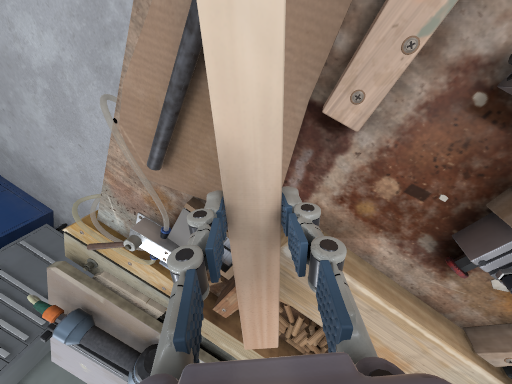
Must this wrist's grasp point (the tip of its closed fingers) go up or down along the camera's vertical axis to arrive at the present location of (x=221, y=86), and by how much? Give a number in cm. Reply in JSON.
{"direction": "up", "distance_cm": 6.5}

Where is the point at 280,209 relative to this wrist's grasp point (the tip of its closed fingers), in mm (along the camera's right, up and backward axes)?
(17, 4, 1)

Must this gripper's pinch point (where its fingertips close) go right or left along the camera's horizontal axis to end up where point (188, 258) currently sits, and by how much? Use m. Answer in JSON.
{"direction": "left", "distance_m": 0.027}

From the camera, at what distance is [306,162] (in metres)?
0.25

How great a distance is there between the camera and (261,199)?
0.439 feet

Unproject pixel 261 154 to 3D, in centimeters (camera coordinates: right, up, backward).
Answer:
(0.3, 2.1, -11.9)

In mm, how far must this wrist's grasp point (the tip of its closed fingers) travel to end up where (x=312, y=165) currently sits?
134

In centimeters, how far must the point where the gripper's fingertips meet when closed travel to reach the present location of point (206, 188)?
17.7

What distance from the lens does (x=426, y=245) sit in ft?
0.83

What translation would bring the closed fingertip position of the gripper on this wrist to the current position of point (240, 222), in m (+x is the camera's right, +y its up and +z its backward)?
(-0.009, -0.004, -0.003)

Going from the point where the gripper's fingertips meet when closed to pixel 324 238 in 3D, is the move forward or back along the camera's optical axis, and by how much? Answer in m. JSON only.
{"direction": "back", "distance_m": 0.041}

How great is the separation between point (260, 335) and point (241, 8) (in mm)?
250

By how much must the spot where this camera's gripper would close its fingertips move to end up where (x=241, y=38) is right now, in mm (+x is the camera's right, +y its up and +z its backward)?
(-5, 81, 47)

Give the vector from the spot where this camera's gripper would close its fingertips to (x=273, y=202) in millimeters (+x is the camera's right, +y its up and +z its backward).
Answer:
(12, 9, 4)

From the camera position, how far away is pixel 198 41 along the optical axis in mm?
199

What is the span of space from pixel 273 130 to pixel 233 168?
0.100 feet

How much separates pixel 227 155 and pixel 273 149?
2.5 cm

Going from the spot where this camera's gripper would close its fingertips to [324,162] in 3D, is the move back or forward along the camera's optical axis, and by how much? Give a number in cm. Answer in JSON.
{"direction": "forward", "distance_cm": 10.2}

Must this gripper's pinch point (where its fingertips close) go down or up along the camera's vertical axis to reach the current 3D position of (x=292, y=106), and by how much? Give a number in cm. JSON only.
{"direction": "up", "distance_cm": 10.3}

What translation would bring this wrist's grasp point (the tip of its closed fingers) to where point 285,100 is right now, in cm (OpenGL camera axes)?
(3.1, 10.9, -8.0)
